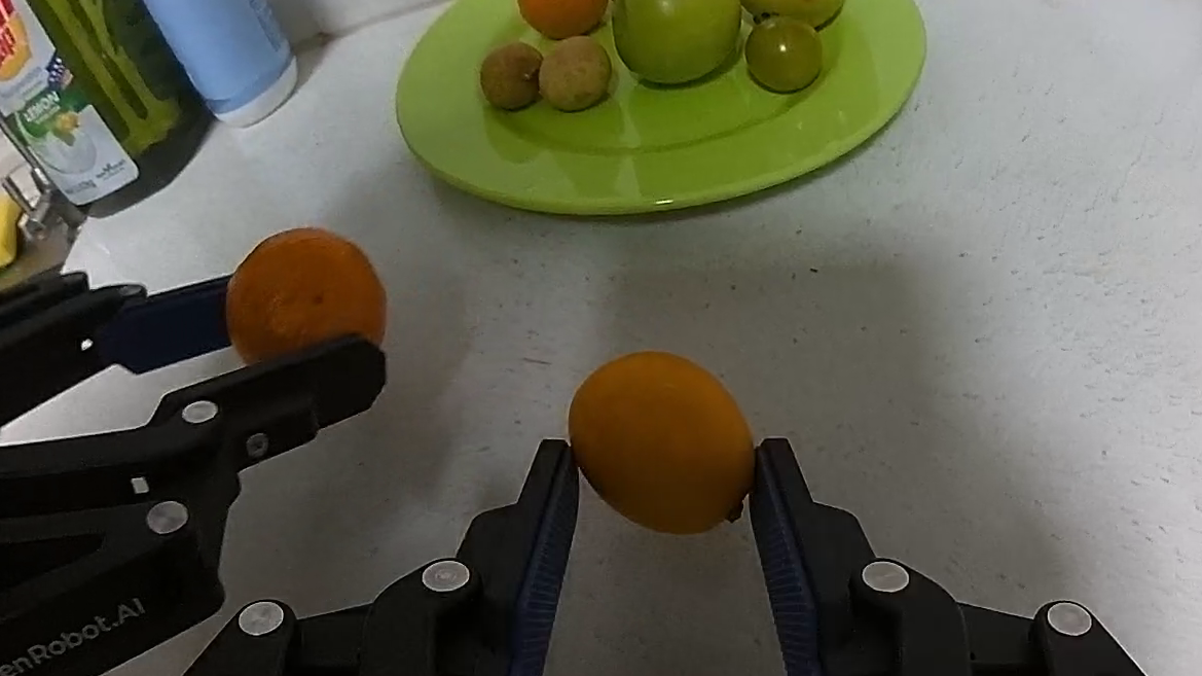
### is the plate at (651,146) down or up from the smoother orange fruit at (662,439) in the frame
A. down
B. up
B. up

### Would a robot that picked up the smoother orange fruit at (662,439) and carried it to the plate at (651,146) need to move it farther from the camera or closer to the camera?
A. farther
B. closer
A. farther

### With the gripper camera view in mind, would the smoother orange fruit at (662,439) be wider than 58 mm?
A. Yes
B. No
B. No

